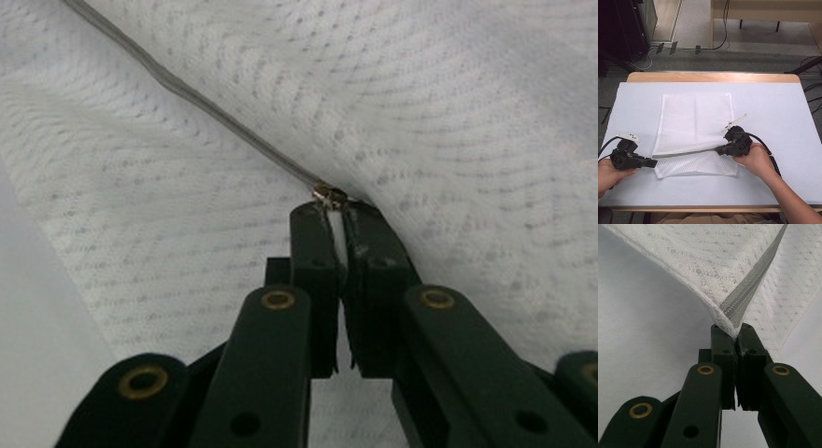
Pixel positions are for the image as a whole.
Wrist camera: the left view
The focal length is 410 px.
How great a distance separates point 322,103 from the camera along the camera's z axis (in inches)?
3.97

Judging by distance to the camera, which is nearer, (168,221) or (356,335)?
(356,335)

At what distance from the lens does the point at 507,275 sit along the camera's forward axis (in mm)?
88

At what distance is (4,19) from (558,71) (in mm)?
229

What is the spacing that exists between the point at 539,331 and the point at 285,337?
0.06 meters

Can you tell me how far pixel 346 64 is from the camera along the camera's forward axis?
12.7cm

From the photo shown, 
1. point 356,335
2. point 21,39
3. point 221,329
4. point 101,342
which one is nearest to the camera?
point 356,335

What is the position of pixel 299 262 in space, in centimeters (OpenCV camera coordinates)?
(0.0, 0.7, 7.9)

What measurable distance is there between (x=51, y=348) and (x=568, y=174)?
0.561 ft

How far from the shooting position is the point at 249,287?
111mm

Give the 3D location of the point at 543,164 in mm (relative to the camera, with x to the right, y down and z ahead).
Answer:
(67, -16, 110)

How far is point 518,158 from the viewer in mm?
112

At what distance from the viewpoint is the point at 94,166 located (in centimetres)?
14.6

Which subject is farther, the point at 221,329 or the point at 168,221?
the point at 168,221

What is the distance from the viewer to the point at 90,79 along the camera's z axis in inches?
6.69

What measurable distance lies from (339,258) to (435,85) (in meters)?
0.07

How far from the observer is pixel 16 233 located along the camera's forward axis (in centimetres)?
16.0

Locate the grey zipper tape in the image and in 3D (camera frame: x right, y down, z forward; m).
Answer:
(195,99), at (-0.035, -0.042, 0.137)
